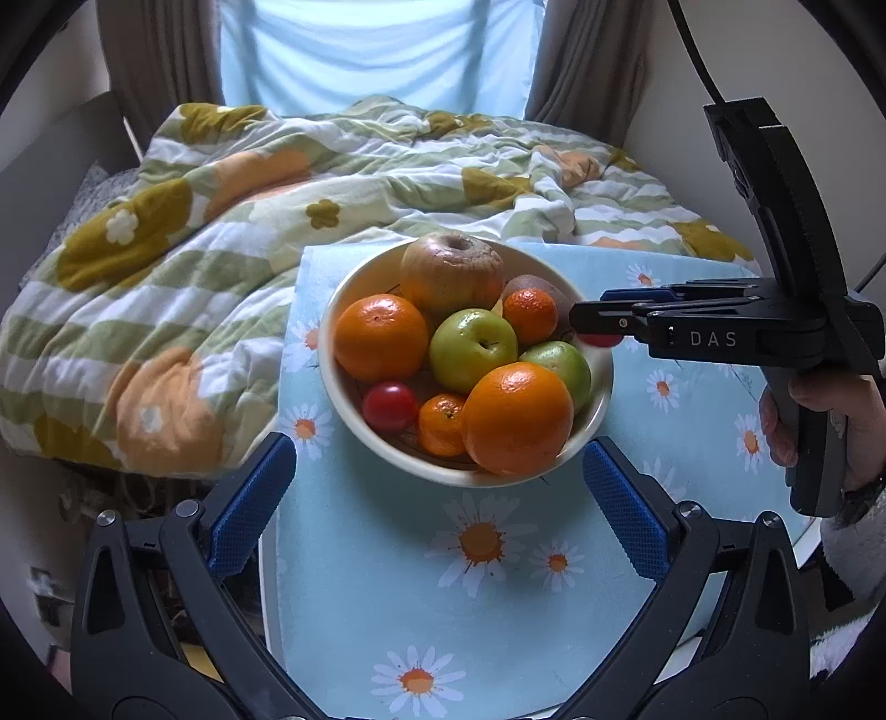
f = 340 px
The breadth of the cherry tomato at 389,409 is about 3.2 centimeters.
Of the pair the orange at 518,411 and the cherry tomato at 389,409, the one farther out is the cherry tomato.
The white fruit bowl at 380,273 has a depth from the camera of 25.5 centimeters.
